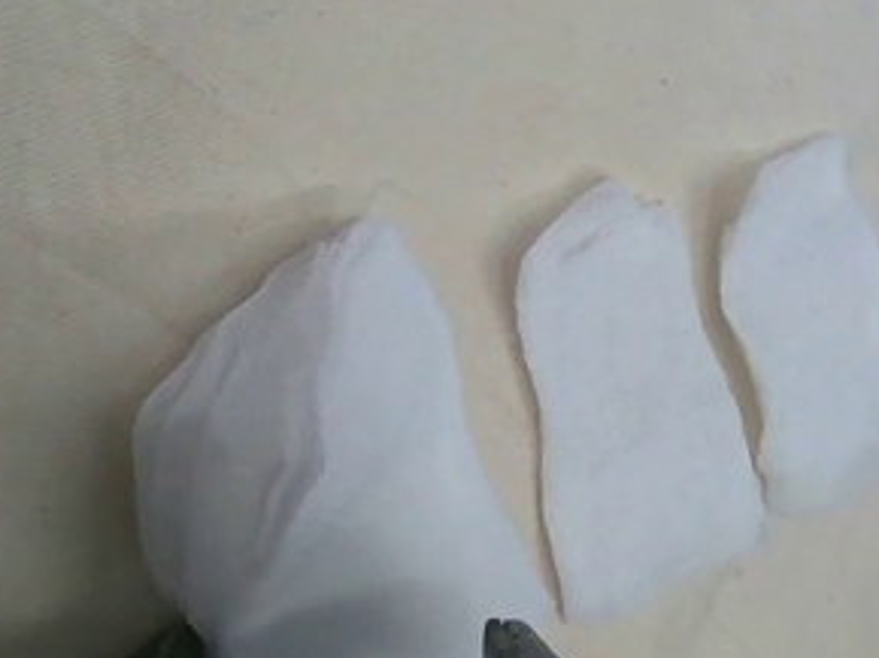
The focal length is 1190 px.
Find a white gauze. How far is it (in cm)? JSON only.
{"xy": [325, 535], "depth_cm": 14.0}
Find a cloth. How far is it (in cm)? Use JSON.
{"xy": [650, 492], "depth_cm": 20.5}
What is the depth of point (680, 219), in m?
0.205
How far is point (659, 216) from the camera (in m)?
0.199
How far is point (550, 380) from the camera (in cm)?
18.5
